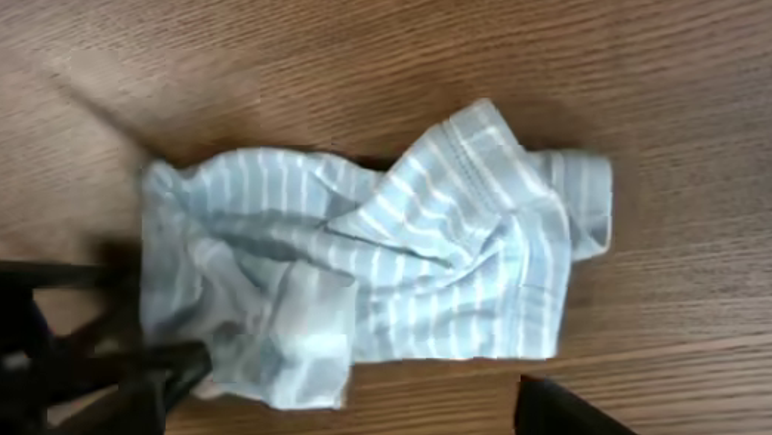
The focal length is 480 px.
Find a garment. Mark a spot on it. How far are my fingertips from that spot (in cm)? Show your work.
Where the fingertips would meet: at (349, 396), depth: about 9.5 cm
Garment: at (330, 265), depth: about 22.0 cm
Ahead = object depth - fingertip depth = 22.0 - 9.5 = 12.5 cm
Right of the fingertips: about -0.9 cm
Down from the fingertips: about -1.4 cm
Total distance = sqrt(ahead^2 + right^2 + down^2) = sqrt(12.5^2 + (-0.9)^2 + (-1.4)^2) = 12.6 cm
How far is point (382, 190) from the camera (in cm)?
20.2
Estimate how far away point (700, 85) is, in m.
0.185
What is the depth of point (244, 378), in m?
0.221
